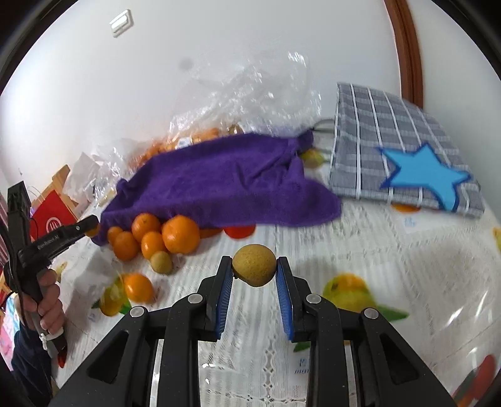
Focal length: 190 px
Question: Do you know how wide the small tan round fruit is, in cm? Roughly is fine. Leave out the unit.
Answer: 3

Question: Checking: how far is the blue star near (404, 156) from the small tan round fruit near (254, 269), in cm? Roughly is fine. Leave out the unit.
Answer: 27

Question: How much distance separates the camera from the blue star, in cm? Roughly is fine. Leave out the unit.
Answer: 21

